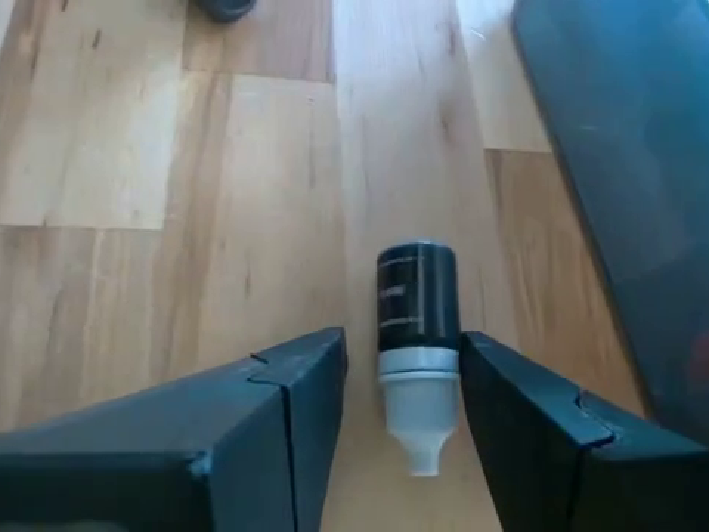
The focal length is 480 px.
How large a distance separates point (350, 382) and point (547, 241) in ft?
0.23

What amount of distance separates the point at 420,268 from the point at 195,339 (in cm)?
5.2

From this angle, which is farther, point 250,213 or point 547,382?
point 250,213

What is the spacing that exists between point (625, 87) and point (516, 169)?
34 millimetres

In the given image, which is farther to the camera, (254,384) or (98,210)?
(98,210)

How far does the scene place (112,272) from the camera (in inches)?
4.26

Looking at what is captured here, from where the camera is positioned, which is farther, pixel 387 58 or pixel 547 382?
pixel 387 58

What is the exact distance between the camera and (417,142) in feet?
0.45

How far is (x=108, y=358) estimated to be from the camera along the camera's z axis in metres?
0.10

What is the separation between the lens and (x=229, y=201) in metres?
0.12

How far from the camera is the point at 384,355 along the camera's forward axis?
0.10 metres

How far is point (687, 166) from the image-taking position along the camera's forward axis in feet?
0.34

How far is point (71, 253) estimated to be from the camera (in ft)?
0.35

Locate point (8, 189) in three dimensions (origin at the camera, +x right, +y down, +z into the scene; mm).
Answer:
(-80, -18, 111)

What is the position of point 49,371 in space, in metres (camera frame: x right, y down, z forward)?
(-0.063, 0.022, 0.099)

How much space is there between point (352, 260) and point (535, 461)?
0.07 meters

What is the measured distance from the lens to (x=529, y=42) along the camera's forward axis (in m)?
0.15

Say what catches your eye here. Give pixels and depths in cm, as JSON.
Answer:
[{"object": "dark food coloring bottle", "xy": [415, 316], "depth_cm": 10.2}]
